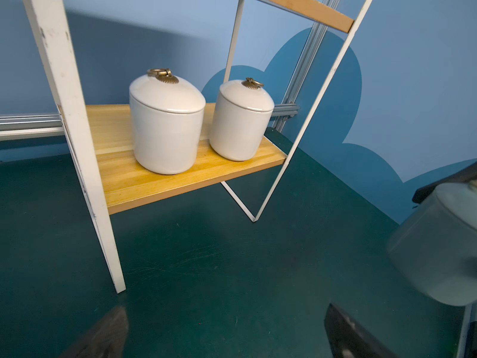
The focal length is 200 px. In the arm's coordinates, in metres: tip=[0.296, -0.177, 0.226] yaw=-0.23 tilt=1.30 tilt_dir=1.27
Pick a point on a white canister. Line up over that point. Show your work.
White canister: pixel (166, 101)
Where the gripper would land: below the image
Gap right in the image ≈ -0.059 m
Gap up in the image ≈ 0.148 m
Image right, in the arm's axes = (cos(yaw), sin(yaw)) = (cos(-0.23), sin(-0.23)) = (0.974, -0.228)
Image up, in the arm's axes = (-sin(yaw), cos(yaw)) = (0.228, 0.974)
Move = gap right × image right + gap up × image up = -0.059 × (0.974, -0.228) + 0.148 × (0.228, 0.974) = (-0.024, 0.158) m
Goal = tip + move = (0.296, -0.177) + (-0.024, 0.158) = (0.272, -0.019) m
Length of the move = √((-0.024)² + 0.158²) = 0.160 m
Lined up before moving (within 0.02 m)? 0.160 ≥ 0.02, so no
